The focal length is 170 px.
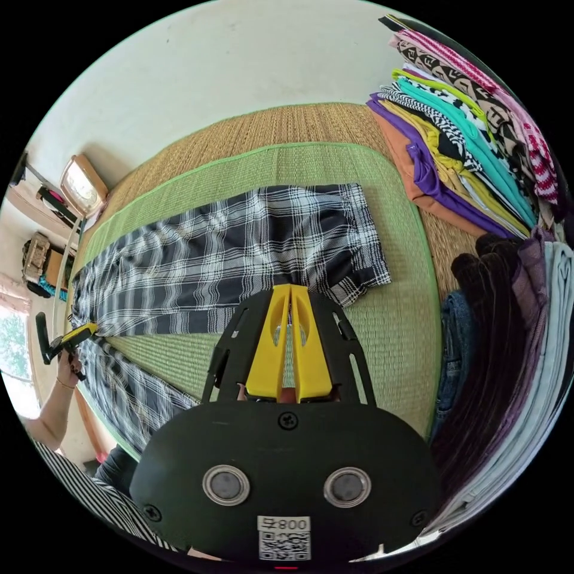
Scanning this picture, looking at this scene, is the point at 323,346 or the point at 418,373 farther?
the point at 418,373

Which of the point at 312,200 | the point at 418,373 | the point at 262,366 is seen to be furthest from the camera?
the point at 312,200

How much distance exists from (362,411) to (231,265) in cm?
17.1

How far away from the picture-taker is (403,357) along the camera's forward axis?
0.127m

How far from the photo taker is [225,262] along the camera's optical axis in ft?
0.582

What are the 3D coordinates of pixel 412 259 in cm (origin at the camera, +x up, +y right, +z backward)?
(3.3, 12.8, -14.5)

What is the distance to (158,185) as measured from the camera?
0.262 metres

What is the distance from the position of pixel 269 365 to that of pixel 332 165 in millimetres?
244

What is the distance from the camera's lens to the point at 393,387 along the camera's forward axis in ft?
0.403

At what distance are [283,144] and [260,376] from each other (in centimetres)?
31.3

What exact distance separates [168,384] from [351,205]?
307 mm

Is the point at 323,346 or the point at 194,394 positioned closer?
the point at 323,346

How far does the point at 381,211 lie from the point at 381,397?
194mm

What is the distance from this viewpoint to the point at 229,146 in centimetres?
23.8

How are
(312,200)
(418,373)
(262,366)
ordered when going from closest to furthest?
(262,366) < (418,373) < (312,200)

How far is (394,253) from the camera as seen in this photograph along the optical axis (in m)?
0.149

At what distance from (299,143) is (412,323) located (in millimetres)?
295

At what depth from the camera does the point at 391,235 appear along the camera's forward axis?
0.504 ft

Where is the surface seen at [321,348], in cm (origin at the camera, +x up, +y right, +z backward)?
(-2.7, 1.5, -7.5)

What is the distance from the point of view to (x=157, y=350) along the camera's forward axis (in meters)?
0.175

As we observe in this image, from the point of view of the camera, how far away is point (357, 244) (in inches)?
5.97

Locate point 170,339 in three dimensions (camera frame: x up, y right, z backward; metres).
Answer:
(-0.061, -0.152, -0.174)

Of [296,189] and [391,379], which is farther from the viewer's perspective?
[296,189]
